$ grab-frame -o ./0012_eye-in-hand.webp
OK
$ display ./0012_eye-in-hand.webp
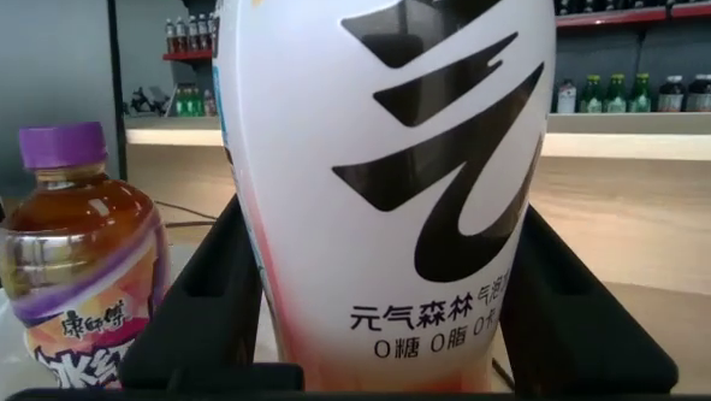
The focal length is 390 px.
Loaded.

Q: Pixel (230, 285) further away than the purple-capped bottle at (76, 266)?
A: no
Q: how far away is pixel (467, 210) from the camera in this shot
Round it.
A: 3 inches
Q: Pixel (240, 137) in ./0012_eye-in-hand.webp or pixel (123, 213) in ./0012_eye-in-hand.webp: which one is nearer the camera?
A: pixel (240, 137) in ./0012_eye-in-hand.webp
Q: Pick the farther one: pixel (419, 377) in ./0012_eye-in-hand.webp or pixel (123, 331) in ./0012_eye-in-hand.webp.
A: pixel (123, 331) in ./0012_eye-in-hand.webp
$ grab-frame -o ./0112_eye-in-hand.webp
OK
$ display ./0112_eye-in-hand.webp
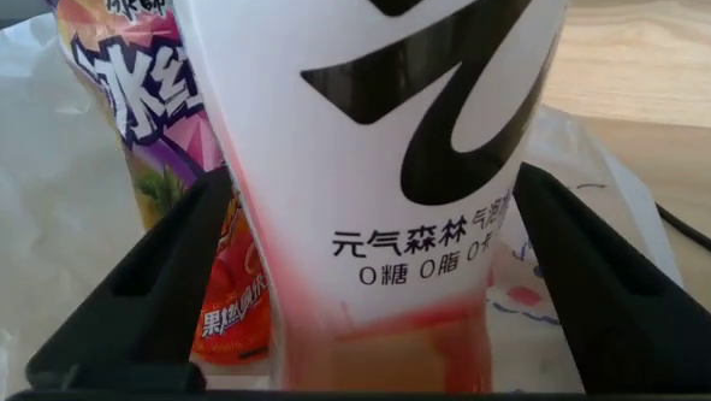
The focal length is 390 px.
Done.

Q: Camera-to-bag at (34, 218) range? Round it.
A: 6 inches
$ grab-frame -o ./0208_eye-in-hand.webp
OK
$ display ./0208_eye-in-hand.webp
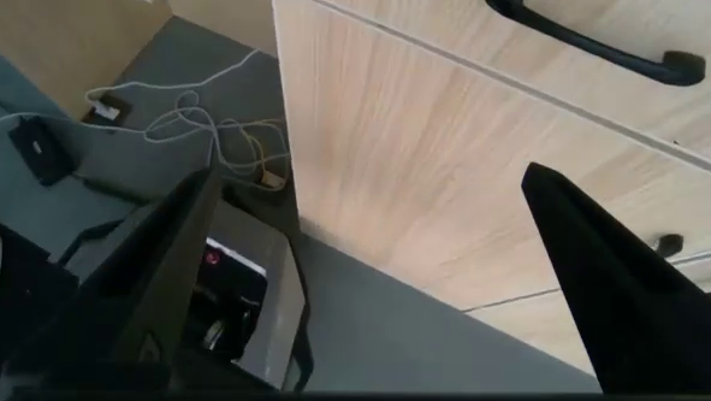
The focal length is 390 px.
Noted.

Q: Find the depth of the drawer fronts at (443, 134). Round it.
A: 16 inches
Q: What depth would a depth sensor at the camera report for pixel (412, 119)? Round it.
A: 16 inches
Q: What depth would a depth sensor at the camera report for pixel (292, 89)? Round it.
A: 18 inches
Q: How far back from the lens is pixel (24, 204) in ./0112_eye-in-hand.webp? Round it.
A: 6 inches
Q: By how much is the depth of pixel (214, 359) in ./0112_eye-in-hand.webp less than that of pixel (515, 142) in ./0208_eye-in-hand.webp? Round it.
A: 9 inches
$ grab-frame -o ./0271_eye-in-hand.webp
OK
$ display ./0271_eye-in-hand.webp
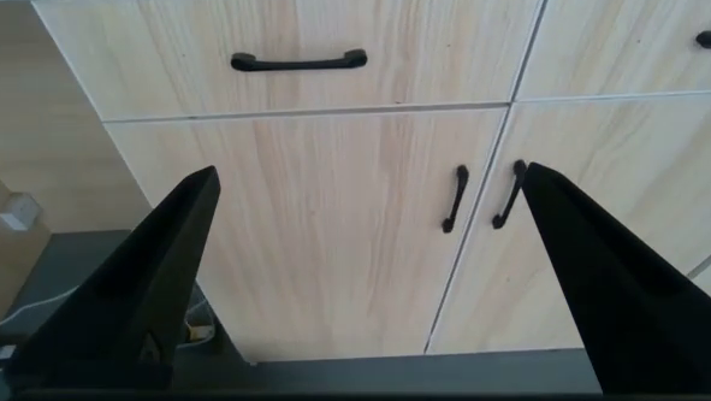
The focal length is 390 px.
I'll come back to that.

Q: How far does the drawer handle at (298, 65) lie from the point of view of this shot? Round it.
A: 15 inches
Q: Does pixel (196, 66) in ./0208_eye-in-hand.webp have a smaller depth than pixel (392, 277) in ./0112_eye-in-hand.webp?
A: no
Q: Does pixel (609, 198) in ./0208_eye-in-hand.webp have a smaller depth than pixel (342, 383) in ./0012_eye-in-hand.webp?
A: no
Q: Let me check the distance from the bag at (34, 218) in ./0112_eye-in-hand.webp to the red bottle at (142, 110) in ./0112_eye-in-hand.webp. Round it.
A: 4 inches
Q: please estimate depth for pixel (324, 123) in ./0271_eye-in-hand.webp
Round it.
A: 18 inches
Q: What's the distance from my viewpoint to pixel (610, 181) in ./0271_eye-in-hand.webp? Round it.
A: 26 inches
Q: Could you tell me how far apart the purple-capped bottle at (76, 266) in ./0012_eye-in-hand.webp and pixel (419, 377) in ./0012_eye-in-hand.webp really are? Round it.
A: 6 inches
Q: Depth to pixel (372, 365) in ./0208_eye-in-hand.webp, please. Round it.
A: 41 inches
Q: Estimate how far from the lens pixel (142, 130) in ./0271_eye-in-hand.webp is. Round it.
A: 17 inches
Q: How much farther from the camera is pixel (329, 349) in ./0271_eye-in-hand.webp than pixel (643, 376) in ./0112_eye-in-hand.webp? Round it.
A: 43 inches
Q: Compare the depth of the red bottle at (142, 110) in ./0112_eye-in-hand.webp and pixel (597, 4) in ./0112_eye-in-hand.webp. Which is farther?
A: pixel (597, 4) in ./0112_eye-in-hand.webp
